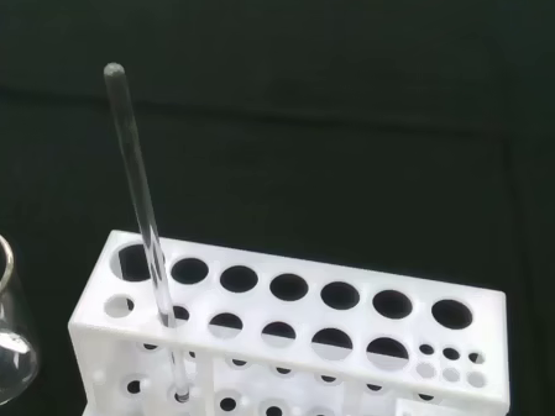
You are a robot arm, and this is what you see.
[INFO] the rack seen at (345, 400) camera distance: 40.0 cm
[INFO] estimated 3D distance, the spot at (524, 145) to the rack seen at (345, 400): 33.8 cm
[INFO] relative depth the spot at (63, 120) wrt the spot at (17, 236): 9.6 cm
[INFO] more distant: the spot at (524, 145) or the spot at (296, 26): the spot at (296, 26)
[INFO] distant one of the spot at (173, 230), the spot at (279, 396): the spot at (173, 230)
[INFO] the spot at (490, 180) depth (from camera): 61.3 cm
